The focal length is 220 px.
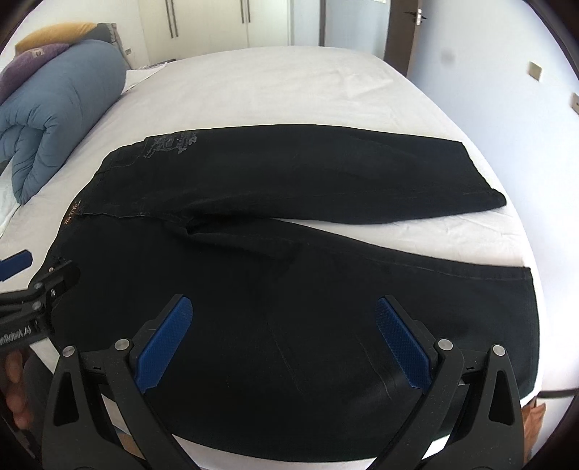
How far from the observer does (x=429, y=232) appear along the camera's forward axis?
0.905 feet

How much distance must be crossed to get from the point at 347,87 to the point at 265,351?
70.0 centimetres

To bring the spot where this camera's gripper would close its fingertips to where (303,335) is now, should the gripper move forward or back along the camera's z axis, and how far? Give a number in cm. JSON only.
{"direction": "forward", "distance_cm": 8.8}

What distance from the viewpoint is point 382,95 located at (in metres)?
0.52

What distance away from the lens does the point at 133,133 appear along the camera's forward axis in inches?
18.28

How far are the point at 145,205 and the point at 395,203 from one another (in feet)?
1.30

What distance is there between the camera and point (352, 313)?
0.752 feet

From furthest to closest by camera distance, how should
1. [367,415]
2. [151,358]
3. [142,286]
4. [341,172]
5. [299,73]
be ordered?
[299,73]
[341,172]
[142,286]
[367,415]
[151,358]

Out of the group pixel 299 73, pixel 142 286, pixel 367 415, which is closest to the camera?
pixel 367 415

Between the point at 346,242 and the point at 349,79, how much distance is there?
0.64 m

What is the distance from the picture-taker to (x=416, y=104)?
498 millimetres

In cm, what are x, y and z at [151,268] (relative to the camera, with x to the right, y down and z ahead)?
(-17.7, 4.3, 25.3)

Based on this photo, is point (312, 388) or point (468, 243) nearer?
point (312, 388)

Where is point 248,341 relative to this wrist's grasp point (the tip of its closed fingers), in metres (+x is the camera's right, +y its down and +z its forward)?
(-0.040, 0.072, 0.080)

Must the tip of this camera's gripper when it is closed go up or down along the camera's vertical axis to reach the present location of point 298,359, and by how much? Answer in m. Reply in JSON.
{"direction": "down", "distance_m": 0.089}

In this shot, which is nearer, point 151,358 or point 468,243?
point 151,358

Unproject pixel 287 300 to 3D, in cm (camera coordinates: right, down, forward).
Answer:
(0.3, 7.0, 23.8)

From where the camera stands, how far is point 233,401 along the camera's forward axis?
171 mm

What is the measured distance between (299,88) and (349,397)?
2.271 feet

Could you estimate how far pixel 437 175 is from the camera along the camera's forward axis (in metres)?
0.33

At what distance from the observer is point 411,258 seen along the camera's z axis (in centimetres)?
25.6

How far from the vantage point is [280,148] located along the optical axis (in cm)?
36.7

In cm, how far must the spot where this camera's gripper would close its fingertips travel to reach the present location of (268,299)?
11.5

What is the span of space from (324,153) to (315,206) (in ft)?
0.39

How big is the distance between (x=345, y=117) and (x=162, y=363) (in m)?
0.51

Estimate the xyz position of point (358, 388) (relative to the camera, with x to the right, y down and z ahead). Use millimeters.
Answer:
(76, 157, 180)

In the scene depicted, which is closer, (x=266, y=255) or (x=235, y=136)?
(x=266, y=255)
